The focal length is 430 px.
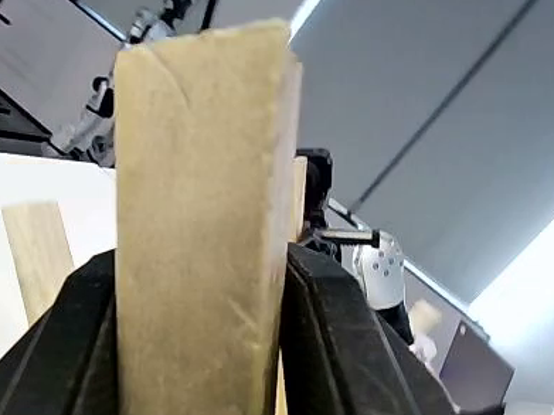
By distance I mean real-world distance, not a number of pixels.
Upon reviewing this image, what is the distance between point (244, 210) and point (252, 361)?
0.074 feet

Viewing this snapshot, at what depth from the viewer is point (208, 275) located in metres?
0.062

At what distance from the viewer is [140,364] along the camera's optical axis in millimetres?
64

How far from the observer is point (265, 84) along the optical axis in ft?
0.201

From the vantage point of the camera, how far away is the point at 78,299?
0.065 meters

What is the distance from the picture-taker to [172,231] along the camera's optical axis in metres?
0.062

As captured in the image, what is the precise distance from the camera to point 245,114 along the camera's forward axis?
2.42 inches

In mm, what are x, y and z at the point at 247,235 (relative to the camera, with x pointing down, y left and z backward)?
(4, 4, -62)

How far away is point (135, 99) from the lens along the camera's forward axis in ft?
0.205

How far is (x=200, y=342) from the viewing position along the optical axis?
0.206 feet

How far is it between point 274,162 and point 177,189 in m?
0.015

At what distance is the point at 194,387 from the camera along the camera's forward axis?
0.208 feet

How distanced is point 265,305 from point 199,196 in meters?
0.019

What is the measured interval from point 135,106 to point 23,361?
39 mm

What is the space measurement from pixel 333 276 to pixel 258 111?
0.031 meters

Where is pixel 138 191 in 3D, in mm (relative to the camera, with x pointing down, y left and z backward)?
(-2, 21, -63)

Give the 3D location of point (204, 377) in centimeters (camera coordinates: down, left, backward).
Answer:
(2.6, 1.1, -6.3)
